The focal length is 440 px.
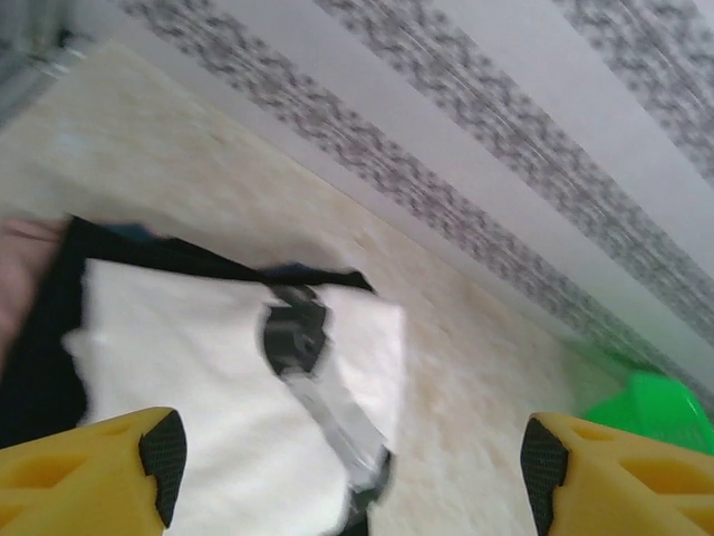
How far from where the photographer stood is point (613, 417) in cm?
64.1

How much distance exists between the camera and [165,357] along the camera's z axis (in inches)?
9.98

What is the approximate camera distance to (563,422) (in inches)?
3.29

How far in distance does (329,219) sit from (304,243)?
59mm

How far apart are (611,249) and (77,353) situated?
603mm

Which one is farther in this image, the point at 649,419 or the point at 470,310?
the point at 649,419

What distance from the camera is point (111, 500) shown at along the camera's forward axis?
6.8cm

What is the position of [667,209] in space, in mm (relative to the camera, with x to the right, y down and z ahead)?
(376, -74, 513)

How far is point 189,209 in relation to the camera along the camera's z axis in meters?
0.427

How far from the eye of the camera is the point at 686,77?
398 millimetres

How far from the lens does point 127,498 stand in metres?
0.073

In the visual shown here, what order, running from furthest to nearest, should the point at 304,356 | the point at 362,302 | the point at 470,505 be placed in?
1. the point at 470,505
2. the point at 362,302
3. the point at 304,356

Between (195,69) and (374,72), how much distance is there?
0.636ft

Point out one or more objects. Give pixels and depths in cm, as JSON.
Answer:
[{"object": "white t-shirt", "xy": [202, 381], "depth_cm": 26.0}]

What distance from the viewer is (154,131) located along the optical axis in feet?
1.446

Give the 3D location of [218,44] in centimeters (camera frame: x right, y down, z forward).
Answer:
(-13.4, -23.2, 44.4)

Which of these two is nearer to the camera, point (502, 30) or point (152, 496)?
point (152, 496)

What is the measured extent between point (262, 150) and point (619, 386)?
0.769m
